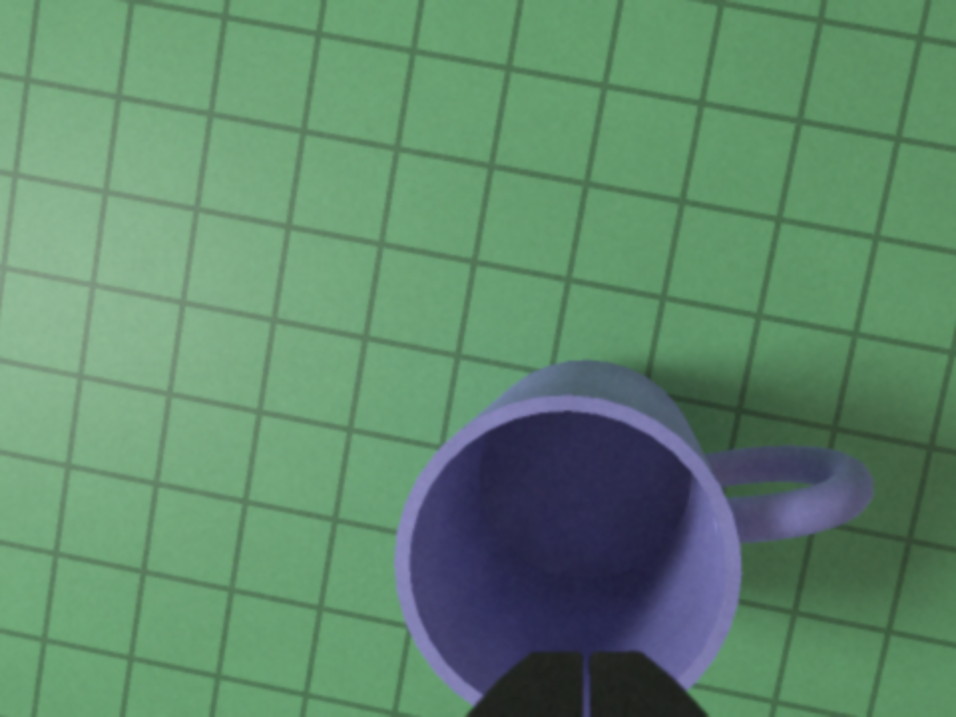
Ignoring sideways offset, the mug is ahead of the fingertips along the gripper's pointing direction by 13.5 cm.
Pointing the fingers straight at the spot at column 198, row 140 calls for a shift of 11.8 cm to the left and 9.8 cm up.
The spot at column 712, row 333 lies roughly 14.8 cm from the fingertips.
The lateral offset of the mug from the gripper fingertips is 0.3 cm to the right.
